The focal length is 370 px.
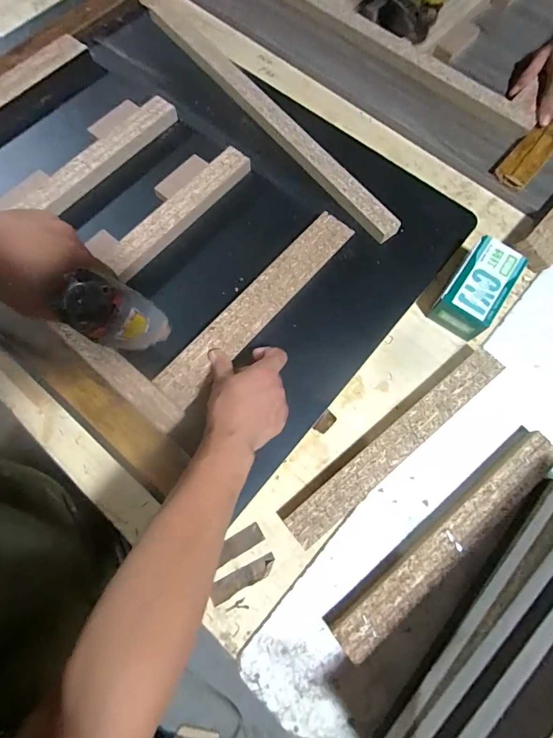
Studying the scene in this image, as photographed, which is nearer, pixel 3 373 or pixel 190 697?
pixel 3 373

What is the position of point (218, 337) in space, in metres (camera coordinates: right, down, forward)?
(-0.068, -0.037, 0.433)

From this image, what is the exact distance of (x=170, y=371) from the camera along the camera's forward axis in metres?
0.421

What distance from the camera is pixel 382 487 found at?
41.6 centimetres

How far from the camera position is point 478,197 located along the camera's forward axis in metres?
0.549

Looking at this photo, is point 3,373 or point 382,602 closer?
point 382,602

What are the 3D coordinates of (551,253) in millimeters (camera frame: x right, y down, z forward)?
(370, -155, 496)

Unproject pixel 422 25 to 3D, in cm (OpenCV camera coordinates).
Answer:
(23.0, -54.1, 58.0)

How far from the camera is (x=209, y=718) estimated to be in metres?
1.077

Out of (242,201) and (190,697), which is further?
(190,697)

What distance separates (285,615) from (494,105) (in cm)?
76.2

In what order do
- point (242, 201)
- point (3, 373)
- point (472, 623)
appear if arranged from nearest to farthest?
1. point (472, 623)
2. point (3, 373)
3. point (242, 201)

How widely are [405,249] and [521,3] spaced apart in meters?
0.668

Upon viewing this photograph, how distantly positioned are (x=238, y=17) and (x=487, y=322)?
700 mm

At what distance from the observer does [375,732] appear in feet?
1.116

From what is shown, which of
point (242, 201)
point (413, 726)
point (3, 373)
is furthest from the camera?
point (242, 201)

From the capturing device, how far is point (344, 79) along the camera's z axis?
24.56 inches

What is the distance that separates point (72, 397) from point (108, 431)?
0.205 feet

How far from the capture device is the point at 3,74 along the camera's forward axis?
561 mm

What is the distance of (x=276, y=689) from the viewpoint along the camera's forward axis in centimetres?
35.6

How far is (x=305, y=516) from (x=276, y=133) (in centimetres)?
52.8

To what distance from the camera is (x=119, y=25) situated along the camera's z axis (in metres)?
0.627

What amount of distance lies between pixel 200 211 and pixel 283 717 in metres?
0.578
